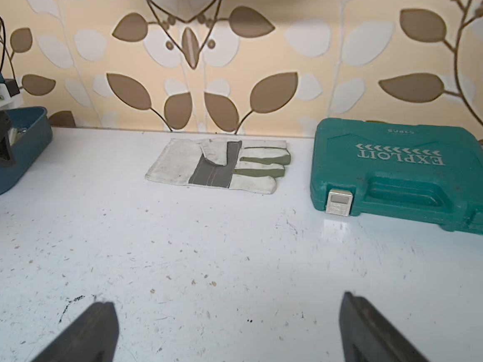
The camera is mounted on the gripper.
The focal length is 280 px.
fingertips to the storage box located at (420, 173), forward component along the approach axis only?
282 millimetres
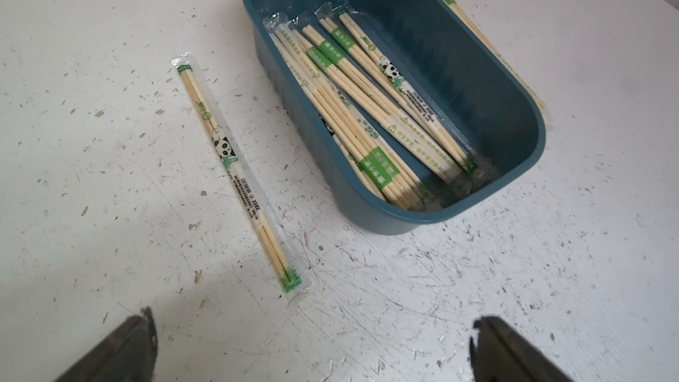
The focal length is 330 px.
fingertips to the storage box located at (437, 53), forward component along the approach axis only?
247 millimetres
